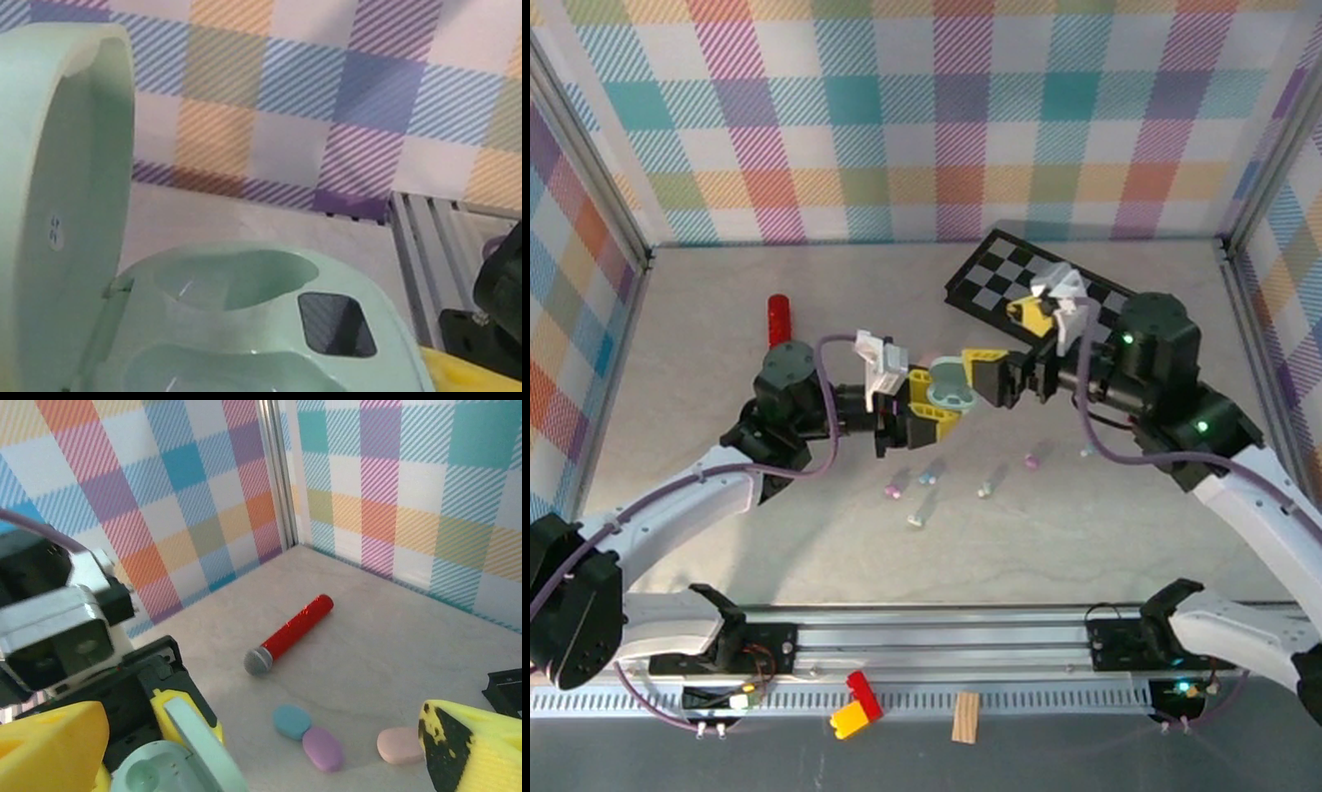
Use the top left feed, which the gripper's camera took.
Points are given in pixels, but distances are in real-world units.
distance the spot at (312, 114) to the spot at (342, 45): 86 mm
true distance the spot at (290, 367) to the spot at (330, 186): 699 mm
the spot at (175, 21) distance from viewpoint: 674 mm
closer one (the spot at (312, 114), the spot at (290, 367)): the spot at (290, 367)
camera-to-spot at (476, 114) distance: 710 mm
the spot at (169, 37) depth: 683 mm
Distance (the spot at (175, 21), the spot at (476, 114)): 353 mm
